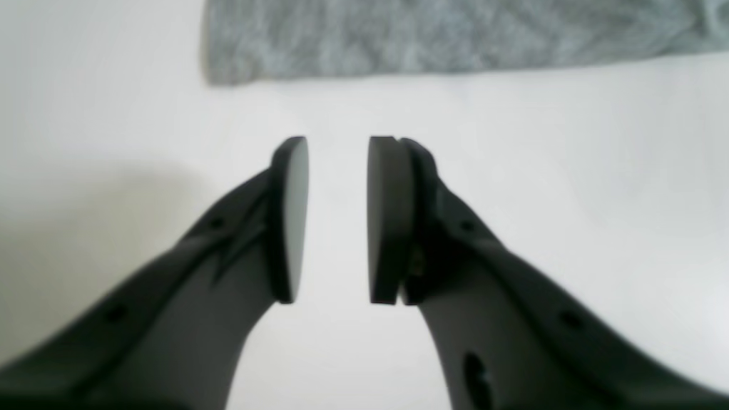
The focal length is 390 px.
How far does the point at (260, 93) lie from the point of view of this shot in metres? Tell me briefly.
The depth of the point at (260, 93) is 0.214 m.
So how far away from us is the point at (100, 163) in this picture in metres? Answer in a sentence.
From where the picture was taken, the point at (100, 163) is about 0.223 m away.
Now determine: the point at (194, 297) or the point at (120, 192), which is farther from the camera? Answer in a sentence.
Of the point at (194, 297) and the point at (120, 192), the one farther from the camera is the point at (120, 192).
Less than 0.4 m between the lens and the point at (308, 334)?
yes
Need the closer of the point at (48, 127) and the point at (329, 399) to the camera. Answer in a sentence.
The point at (48, 127) and the point at (329, 399) differ in depth, and the closer of them is the point at (329, 399).
Let me check the distance from the point at (100, 163) to the point at (194, 297). In metres, please. Answer in a sentence.
The straight-line distance between the point at (100, 163) and the point at (194, 297) is 0.207 m.
